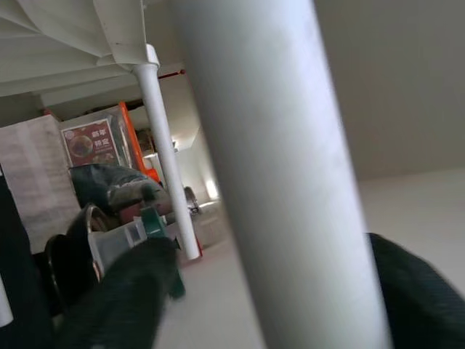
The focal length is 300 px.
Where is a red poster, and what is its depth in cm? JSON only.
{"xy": [89, 142], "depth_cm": 118.0}
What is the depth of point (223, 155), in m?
0.076
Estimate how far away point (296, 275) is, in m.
0.069
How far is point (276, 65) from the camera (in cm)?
7.0
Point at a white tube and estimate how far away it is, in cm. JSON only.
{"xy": [259, 72], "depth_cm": 6.9}
